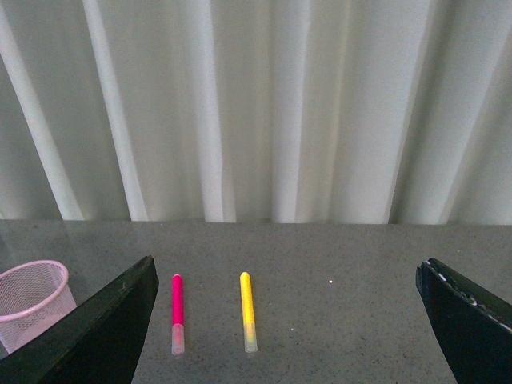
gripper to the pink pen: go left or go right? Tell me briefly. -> Left, I think.
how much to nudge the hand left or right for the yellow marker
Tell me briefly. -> Estimate: 20 millimeters to the left.
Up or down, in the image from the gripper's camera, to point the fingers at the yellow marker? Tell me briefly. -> Down.
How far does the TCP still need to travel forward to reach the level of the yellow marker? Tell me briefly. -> 225 millimeters in the pointing direction.
